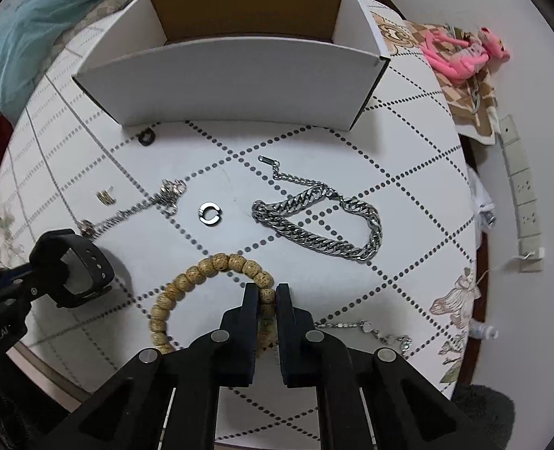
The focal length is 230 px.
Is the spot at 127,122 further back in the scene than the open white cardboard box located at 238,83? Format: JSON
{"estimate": true}

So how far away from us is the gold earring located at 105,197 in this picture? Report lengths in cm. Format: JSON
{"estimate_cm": 13.6}

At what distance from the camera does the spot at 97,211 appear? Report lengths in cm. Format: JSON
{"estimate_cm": 13.4}

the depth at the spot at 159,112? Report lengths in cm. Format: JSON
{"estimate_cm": 14.0}

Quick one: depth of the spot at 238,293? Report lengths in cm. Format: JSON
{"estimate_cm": 12.8}

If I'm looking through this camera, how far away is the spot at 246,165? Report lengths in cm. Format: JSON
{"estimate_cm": 14.3}

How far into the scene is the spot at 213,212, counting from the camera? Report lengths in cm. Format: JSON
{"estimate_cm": 13.7}

